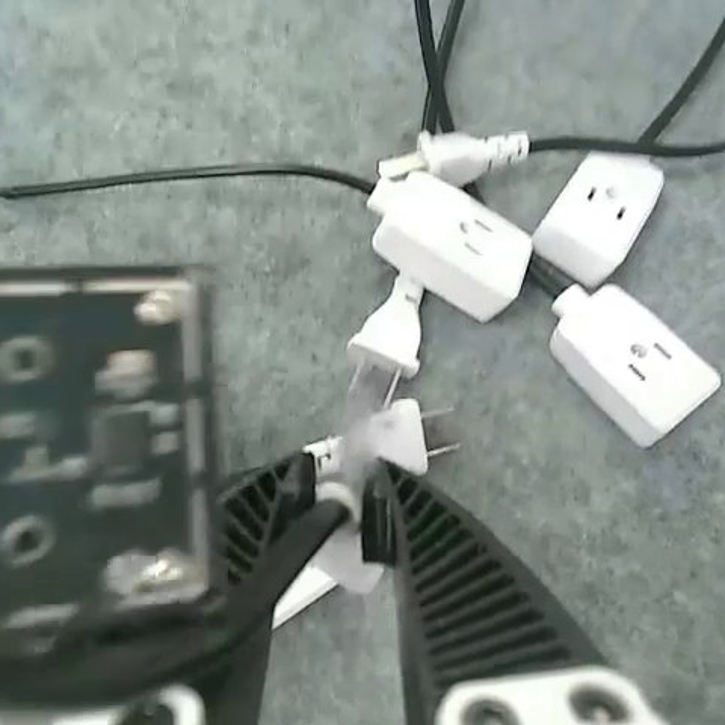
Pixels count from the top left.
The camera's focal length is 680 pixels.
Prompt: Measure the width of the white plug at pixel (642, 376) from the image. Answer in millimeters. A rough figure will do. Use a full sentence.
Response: The estimated width of the white plug at pixel (642, 376) is 34 mm.

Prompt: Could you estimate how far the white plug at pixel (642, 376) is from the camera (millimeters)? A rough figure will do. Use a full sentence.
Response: The range from the camera to the white plug at pixel (642, 376) is 219 mm.

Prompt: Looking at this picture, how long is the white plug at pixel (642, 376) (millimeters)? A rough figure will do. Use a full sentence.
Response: The estimate for the length of the white plug at pixel (642, 376) is 56 mm.

